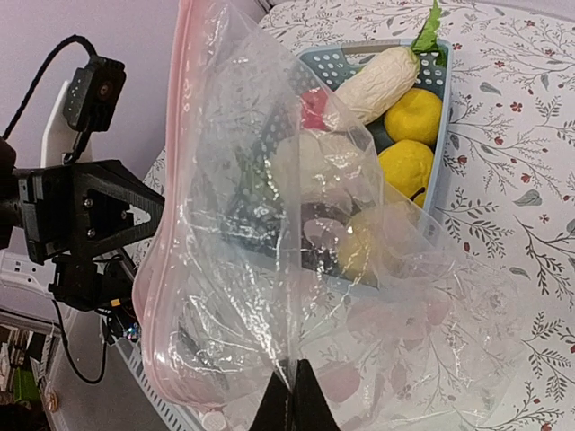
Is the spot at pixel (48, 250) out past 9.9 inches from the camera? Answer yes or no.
No.
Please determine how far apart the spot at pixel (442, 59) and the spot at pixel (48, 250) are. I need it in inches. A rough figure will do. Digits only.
16
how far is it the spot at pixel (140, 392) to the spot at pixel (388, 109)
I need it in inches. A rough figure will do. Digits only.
22
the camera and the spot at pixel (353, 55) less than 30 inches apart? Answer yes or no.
Yes.
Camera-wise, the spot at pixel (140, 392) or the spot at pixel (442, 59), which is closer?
spot at pixel (442, 59)
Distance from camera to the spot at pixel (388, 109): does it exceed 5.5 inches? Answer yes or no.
Yes.
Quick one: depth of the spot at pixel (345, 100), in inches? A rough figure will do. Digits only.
12
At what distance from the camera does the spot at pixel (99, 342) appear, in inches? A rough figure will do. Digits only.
20
